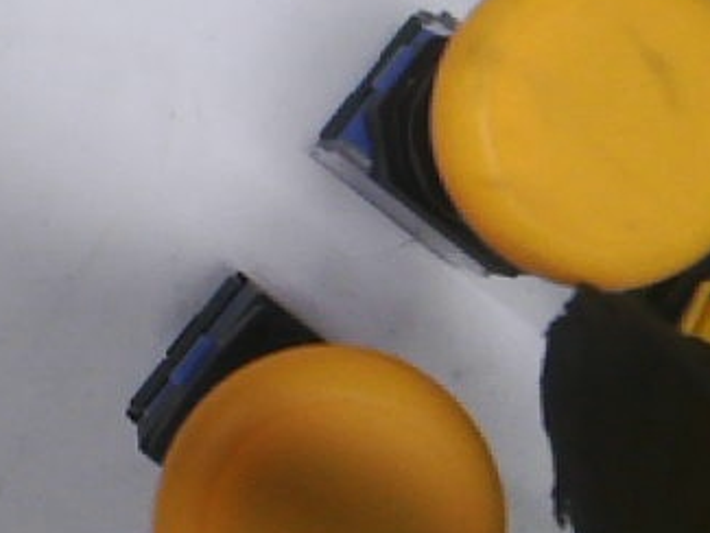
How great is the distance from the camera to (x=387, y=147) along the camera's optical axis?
0.545 ft

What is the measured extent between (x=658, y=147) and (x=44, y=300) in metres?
0.108

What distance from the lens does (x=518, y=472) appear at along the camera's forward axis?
20.2 centimetres

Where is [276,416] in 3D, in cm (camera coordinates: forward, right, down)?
(11.7, -0.8, 1.6)

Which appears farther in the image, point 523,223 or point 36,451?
point 36,451

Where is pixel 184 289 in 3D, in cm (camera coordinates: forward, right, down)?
(18.8, -3.0, 0.4)

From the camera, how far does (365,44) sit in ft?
0.628

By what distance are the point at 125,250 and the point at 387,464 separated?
0.083m

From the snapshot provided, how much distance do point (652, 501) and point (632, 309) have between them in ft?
0.059

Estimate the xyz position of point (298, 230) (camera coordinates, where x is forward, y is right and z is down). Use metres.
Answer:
(0.192, -0.010, -0.006)

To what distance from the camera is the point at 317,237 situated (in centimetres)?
19.2

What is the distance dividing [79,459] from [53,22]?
0.250 ft

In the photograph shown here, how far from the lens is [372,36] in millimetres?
191

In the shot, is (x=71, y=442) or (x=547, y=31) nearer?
(x=547, y=31)

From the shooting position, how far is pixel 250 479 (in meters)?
0.116

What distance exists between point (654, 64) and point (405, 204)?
0.057 metres

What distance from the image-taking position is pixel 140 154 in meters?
0.185

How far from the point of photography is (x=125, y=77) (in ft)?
0.603

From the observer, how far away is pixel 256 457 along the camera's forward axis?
116 mm

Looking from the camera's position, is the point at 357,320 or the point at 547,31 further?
the point at 357,320
